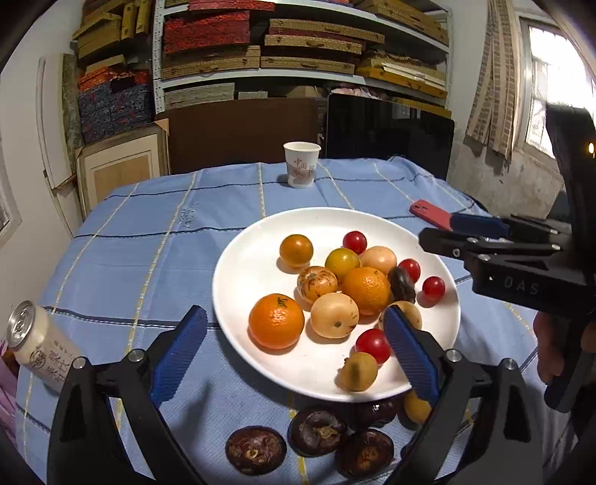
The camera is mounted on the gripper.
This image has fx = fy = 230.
I want the one farther from the camera, the point at [252, 323] or the point at [132, 130]. Answer: Looks like the point at [132, 130].
Let me know the depth of the point at [325, 127]. Answer: Around 115.3 cm.
How far do you reckon the point at [325, 127] is from the point at [158, 146]? Answer: roughly 91.7 cm
